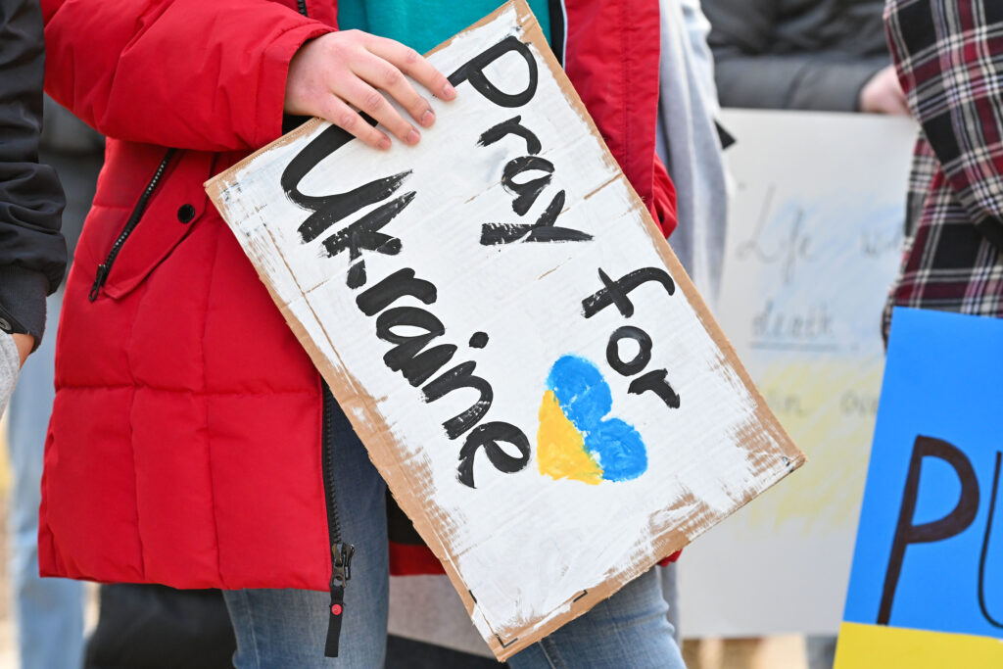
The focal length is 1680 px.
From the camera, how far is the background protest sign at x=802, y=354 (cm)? 174 cm from the camera.
